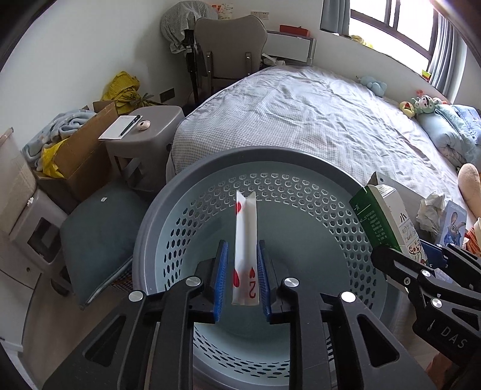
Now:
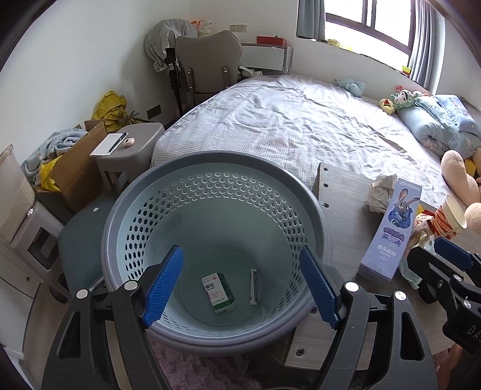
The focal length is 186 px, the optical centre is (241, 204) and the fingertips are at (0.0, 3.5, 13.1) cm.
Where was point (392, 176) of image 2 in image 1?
[442, 196]
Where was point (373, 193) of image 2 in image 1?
[425, 212]
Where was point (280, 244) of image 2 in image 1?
[329, 251]
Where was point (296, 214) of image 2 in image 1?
[356, 221]
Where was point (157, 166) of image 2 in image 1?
[200, 163]
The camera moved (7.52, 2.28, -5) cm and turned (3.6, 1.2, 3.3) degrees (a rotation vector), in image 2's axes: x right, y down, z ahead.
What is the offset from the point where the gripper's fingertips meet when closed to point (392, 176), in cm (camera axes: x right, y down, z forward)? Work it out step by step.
In image 1: (442, 196)
Lens distortion: too large to triangulate
Depth ~ 21.2 cm
Right of the camera ~ 23.2 cm
Down from the camera ~ -4.3 cm
From the fingertips = (right, down, depth) - fingertips = (23.2, -4.3, 21.2) - (0.0, 3.5, 13.1) = (23.2, -7.8, 8.1) cm
If I closed now, would that point be between the fingertips? no
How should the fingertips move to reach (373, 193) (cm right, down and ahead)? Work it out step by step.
In image 1: (425, 212)
Lens distortion: too large to triangulate
Depth ~ 22.8 cm
Right of the camera ~ 20.0 cm
Down from the camera ~ -1.7 cm
From the fingertips = (right, down, depth) - fingertips = (20.0, -1.7, 22.8) - (0.0, 3.5, 13.1) = (20.0, -5.2, 9.7) cm
If I closed now, would that point be between the fingertips? no
